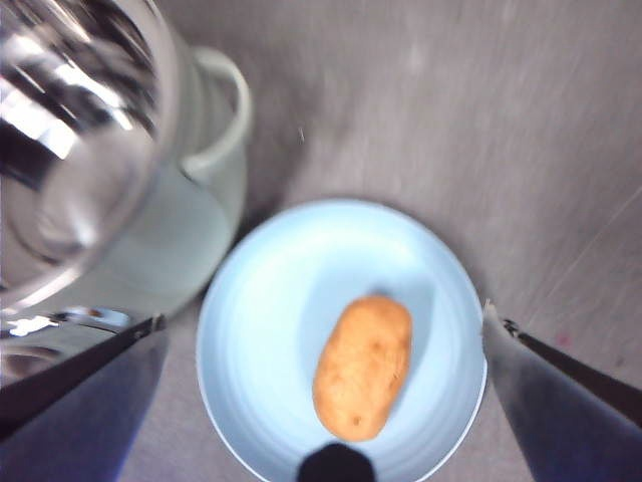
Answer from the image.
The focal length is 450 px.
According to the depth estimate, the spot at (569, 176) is 344mm from the camera.
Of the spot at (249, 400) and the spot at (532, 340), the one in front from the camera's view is the spot at (532, 340).
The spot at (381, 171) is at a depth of 367mm.
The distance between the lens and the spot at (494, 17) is 388mm.
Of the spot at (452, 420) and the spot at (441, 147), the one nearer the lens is the spot at (452, 420).
